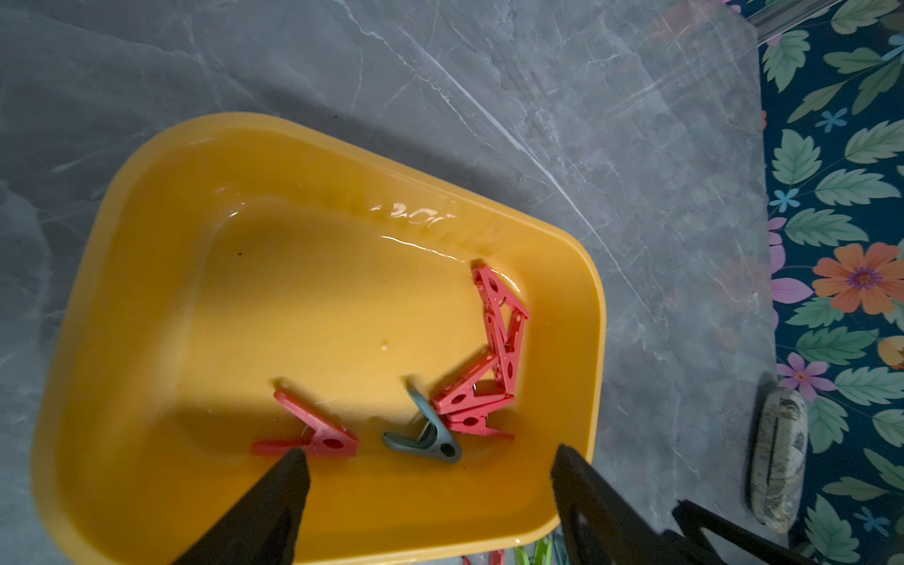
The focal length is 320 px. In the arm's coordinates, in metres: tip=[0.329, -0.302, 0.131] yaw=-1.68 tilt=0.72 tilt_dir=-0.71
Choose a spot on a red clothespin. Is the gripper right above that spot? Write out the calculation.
Red clothespin: pixel (327, 440)
Spot straight below the gripper: (357, 390)
Offset right in the image ≈ -0.016 m
Offset up in the image ≈ -0.025 m
Image right, in the arm's axes = (cos(yaw), sin(yaw)) = (cos(-1.68), sin(-1.68)) = (-0.109, -0.994)
Image up, in the arm's axes = (-sin(yaw), cos(yaw)) = (0.994, -0.109)
Move = offset right · image right + offset up · image up = -0.016 · (-0.109, -0.994) + (-0.025) · (0.994, -0.109) = (-0.023, 0.019) m
Goal = tip + move = (0.329, -0.302) + (-0.023, 0.019) = (0.306, -0.283) m
Distance to move = √((-0.023)² + 0.019²) = 0.030 m
Lined up (within 0.02 m)? 0.030 ≥ 0.02, so no
